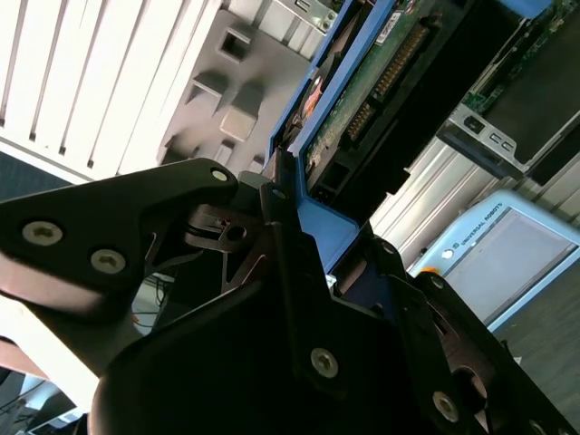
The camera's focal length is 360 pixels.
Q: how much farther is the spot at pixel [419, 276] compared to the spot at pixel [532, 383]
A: approximately 1.1 in
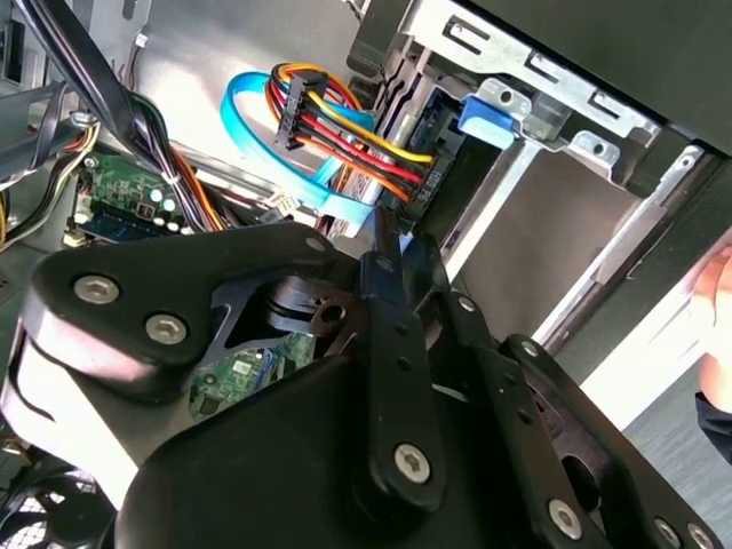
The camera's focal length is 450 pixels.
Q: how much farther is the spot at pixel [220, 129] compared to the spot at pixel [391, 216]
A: approximately 5.8 in
